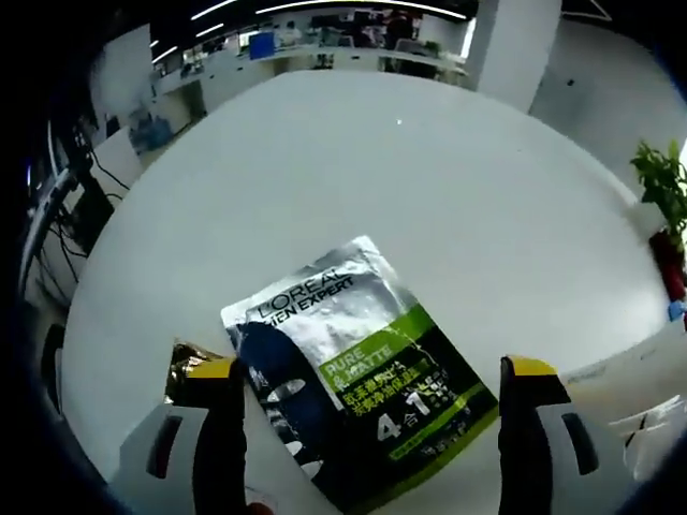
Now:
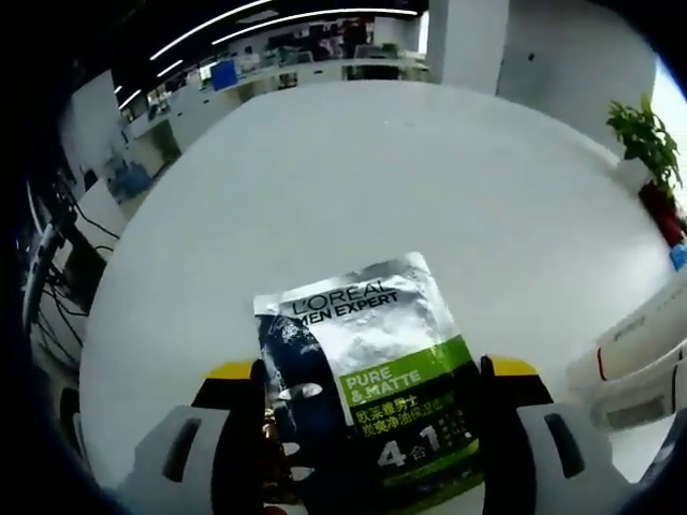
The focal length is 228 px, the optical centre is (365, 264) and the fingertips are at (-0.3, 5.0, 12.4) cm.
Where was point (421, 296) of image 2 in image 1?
[375, 276]
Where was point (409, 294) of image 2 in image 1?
[363, 276]
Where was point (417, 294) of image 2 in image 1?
[370, 275]
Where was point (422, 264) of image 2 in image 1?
[371, 247]
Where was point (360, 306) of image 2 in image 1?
[320, 296]
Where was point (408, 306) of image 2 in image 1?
[364, 287]
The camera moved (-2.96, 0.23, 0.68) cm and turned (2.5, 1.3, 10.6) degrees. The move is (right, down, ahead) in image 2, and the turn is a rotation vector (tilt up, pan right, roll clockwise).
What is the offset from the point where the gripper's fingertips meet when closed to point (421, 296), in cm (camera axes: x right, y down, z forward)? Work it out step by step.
Match in image 1: (375, 276)
Lens distortion: small
Without the rotation = (375, 276) rotated by (-2.5, -1.3, -10.6) degrees = (373, 284)
Shift in x = 373 - 421 = -48 px
Pixels from centre = 373 - 365 = 8 px
Depth = (focal length * move right - pixels from centre * move ahead) / shift = (228 * (-2.96) - 8 * 0.68) / (-48) = (-674.88 - 5.44) / (-48) = -680.32 / (-48) = 14.2 cm
Right of the camera ~ 3.6 cm
Down from the camera ~ 2.1 cm
From the fingertips = (right, down, depth) - fingertips = (3.6, 2.1, 14.2) - (-0.3, 5.0, 12.4) = (3.9, -2.9, 1.8) cm
Between the fingers? no
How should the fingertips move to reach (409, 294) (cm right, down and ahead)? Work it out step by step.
Match in image 1: (363, 276)
Lens distortion: small
Without the rotation = (363, 276) rotated by (-2.5, -1.3, -10.6) degrees = (361, 287)
Shift in x = 361 - 409 = -48 px
Pixels from centre = 361 - 365 = -4 px
Depth = (focal length * move right - pixels from centre * move ahead) / shift = (228 * (-2.96) - (-4) * 0.68) / (-48) = (-674.88 - (-2.72)) / (-48) = -672.16 / (-48) = 14.0 cm
Right of the camera = (x - centre x) * depth / focal length = (409 - 365) * 14.0 / 228 = 2.7 cm
Down from the camera = (y - centre y) * depth / focal length = (294 - 264) * 14.0 / 228 = 1.8 cm
From the fingertips = (right, down, depth) - fingertips = (2.7, 1.8, 14.0) - (-0.3, 5.0, 12.4) = (3.0, -3.2, 1.6) cm
Between the fingers? no
